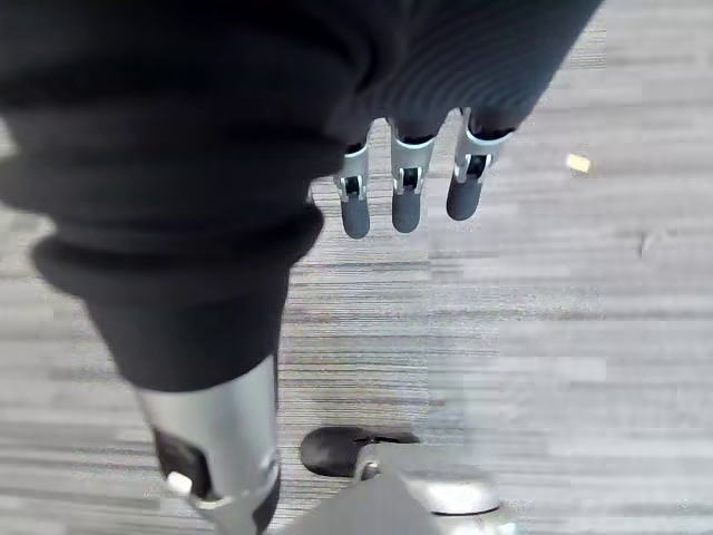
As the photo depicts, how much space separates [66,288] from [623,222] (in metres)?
0.76

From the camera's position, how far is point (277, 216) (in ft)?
0.21

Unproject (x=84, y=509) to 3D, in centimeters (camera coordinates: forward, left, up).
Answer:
(60.0, 43.8, -38.6)

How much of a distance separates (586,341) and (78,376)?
2.842 feet

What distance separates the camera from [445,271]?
23.70 inches

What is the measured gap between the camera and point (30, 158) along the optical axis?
5.1cm

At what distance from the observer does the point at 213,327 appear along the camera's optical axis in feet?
0.22

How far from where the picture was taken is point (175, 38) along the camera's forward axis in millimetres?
44

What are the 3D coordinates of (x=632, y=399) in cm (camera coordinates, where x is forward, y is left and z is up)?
(55.3, -46.0, -18.1)

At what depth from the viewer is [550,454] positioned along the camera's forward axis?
1.803 ft

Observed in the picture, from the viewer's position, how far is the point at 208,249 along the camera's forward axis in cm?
6.1

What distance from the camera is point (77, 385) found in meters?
0.62

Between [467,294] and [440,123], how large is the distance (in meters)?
0.51

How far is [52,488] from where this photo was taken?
60.9 cm

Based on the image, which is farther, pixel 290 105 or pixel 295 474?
pixel 295 474

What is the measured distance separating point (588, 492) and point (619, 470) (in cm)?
5.9

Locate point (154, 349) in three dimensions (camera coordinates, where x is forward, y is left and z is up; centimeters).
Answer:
(6.9, 3.6, -1.3)

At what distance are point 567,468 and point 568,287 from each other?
0.28 meters

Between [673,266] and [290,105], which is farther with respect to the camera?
[673,266]

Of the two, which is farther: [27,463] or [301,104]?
[27,463]

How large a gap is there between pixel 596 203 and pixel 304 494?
686 millimetres
